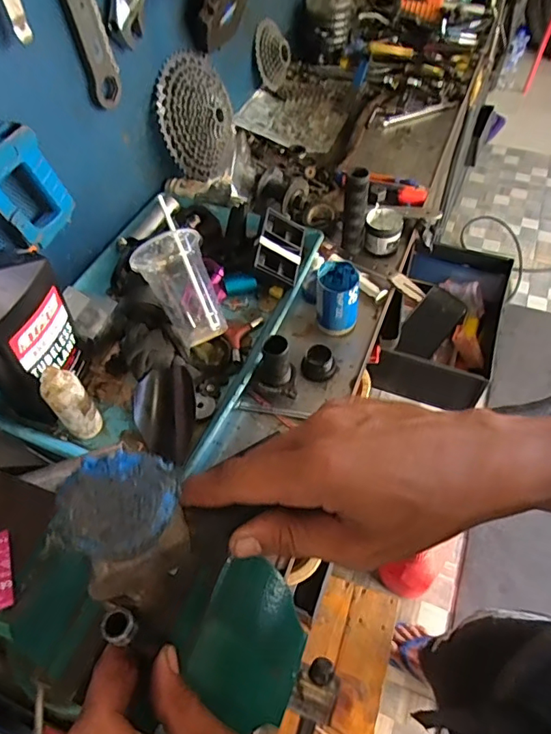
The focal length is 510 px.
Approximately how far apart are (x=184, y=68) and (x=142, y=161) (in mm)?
159

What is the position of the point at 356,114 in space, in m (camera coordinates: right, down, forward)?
(0.161, -0.501, 1.009)

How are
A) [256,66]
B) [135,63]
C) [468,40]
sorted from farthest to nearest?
[468,40] > [256,66] > [135,63]

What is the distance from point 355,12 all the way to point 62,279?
1.031 m

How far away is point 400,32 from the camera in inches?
46.48

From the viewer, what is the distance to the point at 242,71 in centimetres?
101.2

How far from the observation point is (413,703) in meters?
1.126

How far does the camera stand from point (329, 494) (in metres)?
0.229

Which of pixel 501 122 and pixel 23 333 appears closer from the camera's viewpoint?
pixel 23 333

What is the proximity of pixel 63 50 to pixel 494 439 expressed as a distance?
2.065 ft

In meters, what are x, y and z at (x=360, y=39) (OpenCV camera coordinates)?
(0.206, -0.793, 1.232)

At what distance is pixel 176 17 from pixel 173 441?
0.627 m

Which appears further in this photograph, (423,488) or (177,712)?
(177,712)

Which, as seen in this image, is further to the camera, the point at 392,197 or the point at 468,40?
the point at 468,40

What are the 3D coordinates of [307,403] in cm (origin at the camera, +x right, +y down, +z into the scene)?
(3.8, 4.4, 62.1)

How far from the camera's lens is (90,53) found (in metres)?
0.615

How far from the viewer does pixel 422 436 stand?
0.245 meters

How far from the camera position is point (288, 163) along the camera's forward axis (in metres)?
0.916

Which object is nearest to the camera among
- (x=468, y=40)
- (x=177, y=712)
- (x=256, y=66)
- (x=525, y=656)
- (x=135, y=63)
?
(x=177, y=712)

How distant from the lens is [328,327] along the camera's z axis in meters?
0.681

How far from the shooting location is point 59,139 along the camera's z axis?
24.40 inches

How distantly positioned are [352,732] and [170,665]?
847 mm

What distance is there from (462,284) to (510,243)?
44.67 inches
